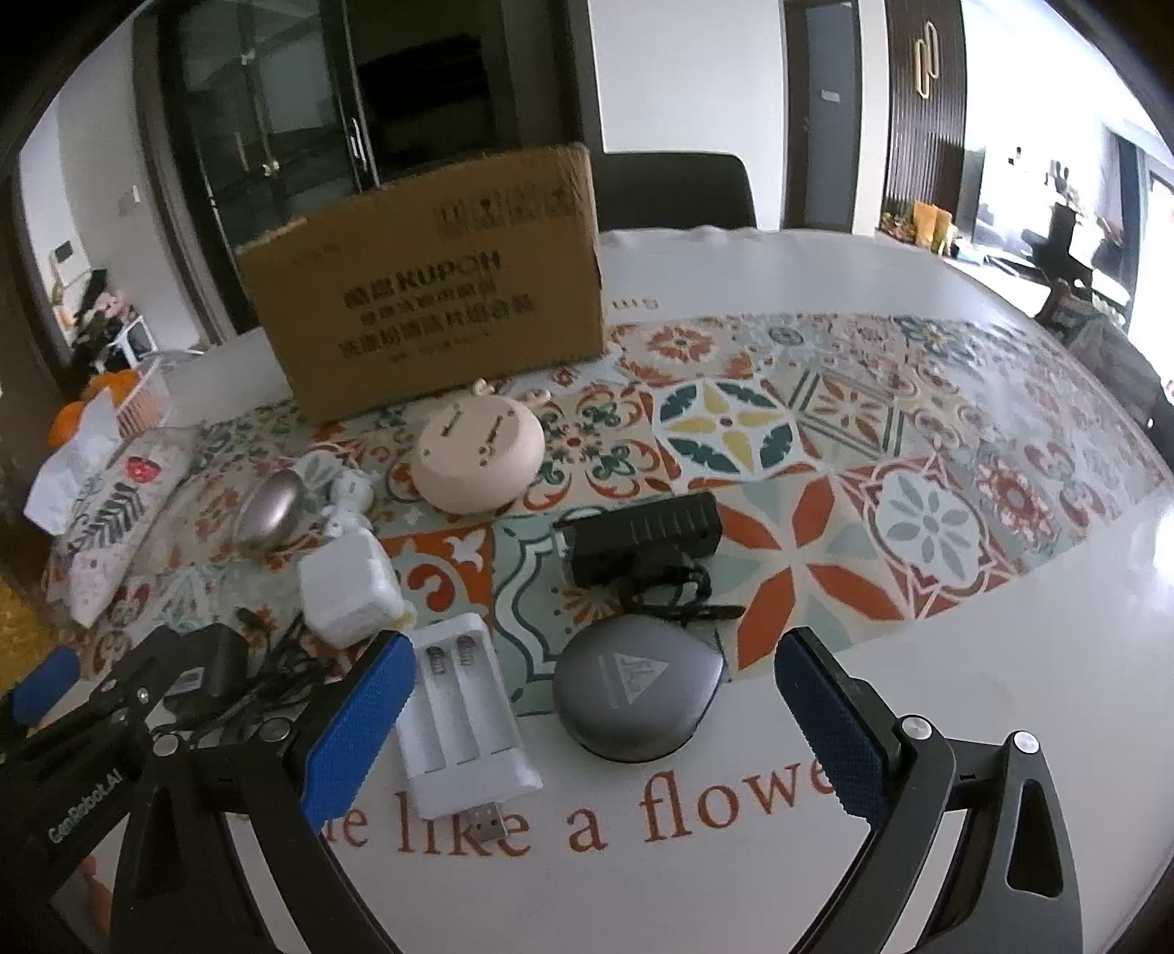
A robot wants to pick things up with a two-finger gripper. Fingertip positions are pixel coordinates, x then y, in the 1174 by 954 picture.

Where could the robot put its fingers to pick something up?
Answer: [[254, 583], [313, 469]]

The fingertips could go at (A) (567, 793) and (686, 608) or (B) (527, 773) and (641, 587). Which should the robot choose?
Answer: A

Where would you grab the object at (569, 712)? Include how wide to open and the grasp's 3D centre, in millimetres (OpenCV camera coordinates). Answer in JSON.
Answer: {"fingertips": [[528, 700], [747, 684]], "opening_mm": 82, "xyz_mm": [16, 69, 154]}

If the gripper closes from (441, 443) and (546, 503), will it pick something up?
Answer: Yes

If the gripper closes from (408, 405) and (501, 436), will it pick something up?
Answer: No

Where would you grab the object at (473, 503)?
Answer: [[405, 504], [561, 445]]

